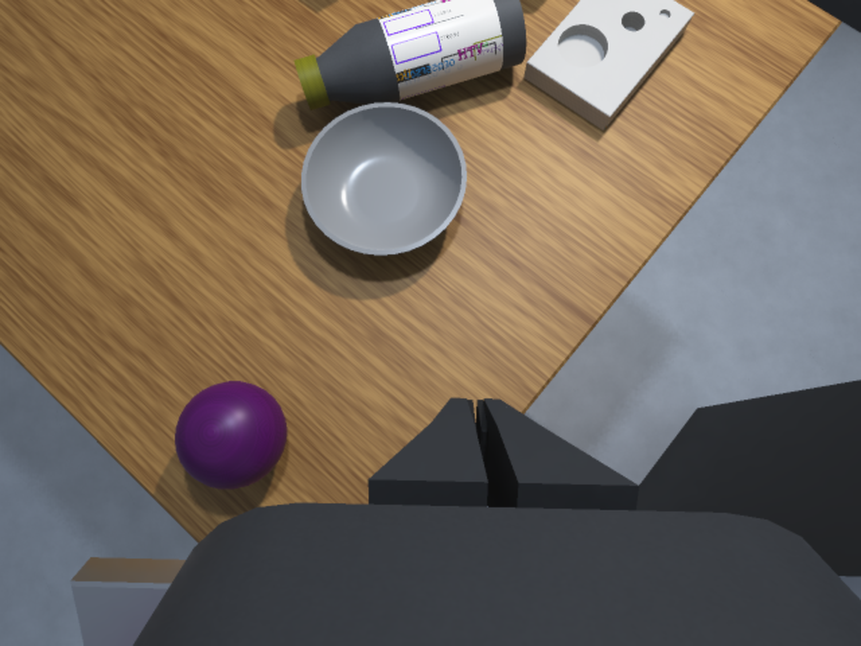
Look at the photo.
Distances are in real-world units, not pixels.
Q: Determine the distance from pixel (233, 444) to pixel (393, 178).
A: 188 millimetres
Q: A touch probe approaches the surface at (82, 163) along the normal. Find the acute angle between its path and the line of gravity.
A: 0 degrees
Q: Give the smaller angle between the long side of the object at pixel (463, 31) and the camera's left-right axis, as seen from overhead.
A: 18 degrees
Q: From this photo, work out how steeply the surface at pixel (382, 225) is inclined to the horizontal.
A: 3 degrees
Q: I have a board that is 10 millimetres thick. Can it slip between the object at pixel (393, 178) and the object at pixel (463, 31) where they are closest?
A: no
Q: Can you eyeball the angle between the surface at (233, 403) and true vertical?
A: 53 degrees
